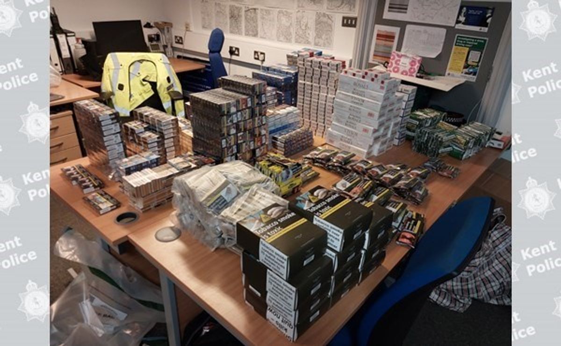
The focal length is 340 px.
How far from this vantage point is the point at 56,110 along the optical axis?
2.84m

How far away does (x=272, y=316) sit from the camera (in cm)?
96

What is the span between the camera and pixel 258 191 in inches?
50.8

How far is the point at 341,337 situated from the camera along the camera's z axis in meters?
1.20

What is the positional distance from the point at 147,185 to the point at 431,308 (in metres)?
1.71

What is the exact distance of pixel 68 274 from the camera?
2076 millimetres

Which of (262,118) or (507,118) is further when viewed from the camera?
(507,118)

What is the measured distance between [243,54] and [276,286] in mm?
3300

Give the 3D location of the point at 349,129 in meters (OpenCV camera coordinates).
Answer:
(0.41, -0.26, 2.05)

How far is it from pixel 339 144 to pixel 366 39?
106cm

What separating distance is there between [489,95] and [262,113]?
1.56 metres

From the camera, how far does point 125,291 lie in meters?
1.56

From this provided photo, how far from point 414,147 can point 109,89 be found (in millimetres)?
2199

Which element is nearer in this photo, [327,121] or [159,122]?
[159,122]

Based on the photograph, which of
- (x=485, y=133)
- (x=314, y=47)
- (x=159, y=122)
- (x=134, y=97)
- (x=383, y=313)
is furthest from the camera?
(x=314, y=47)

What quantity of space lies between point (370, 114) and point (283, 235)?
1.25m

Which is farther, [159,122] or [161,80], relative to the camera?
[161,80]

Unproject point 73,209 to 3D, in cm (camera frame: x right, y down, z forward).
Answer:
(-88, 15, 145)

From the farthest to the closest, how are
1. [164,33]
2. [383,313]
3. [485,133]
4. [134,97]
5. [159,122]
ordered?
1. [164,33]
2. [134,97]
3. [485,133]
4. [159,122]
5. [383,313]

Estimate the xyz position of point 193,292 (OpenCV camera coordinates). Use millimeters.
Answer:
(-271, 375, 1076)

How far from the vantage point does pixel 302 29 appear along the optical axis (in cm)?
324

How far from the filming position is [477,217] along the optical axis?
1050mm

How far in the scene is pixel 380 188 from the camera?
1589 mm
